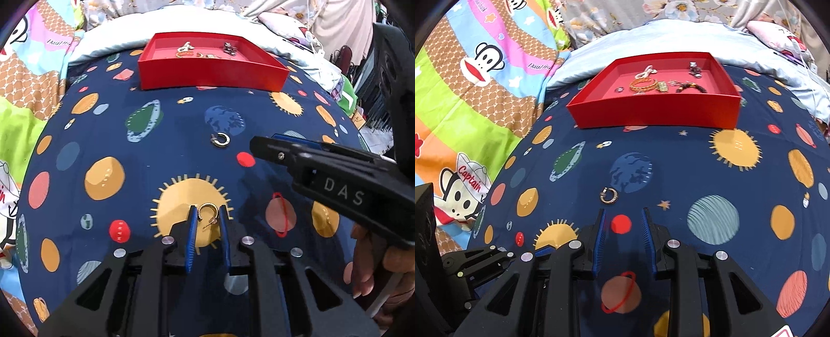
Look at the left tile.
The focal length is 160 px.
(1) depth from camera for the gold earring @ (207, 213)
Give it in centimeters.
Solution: 13.0 centimeters
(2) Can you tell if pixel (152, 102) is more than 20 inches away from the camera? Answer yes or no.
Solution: no
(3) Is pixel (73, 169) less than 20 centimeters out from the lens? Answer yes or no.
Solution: yes
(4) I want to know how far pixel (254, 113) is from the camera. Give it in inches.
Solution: 8.0 inches
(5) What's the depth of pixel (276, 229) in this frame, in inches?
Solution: 5.1 inches
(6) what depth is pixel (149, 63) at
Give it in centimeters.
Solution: 16.9 centimeters
